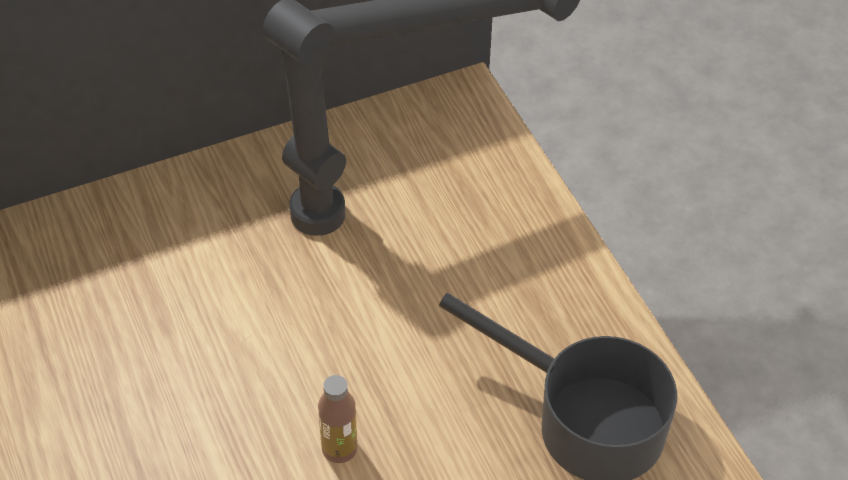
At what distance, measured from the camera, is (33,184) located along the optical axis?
86.84 inches

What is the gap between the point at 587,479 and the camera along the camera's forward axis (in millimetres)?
1931

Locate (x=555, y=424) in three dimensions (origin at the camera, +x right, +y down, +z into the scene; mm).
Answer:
(167, 234, 1893)

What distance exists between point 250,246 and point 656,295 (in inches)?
44.20

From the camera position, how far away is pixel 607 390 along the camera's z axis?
2018 millimetres

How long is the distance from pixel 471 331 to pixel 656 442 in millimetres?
326

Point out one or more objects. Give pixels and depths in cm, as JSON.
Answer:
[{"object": "pot", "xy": [594, 399], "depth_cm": 200.9}]

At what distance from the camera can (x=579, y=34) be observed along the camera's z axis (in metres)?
3.51

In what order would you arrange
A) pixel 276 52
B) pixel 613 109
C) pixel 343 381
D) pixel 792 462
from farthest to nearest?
pixel 613 109 → pixel 792 462 → pixel 276 52 → pixel 343 381

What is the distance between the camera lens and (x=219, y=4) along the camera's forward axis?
6.895 feet

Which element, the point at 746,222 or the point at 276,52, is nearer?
the point at 276,52

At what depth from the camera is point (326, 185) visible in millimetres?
2115

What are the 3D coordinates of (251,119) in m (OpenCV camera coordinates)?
(-0.266, -0.186, 2.298)

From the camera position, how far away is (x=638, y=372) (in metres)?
1.99

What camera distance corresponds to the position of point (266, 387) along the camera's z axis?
2.02m

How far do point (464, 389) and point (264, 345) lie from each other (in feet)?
0.93

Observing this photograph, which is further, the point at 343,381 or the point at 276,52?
the point at 276,52

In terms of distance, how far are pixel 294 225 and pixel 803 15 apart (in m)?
1.83
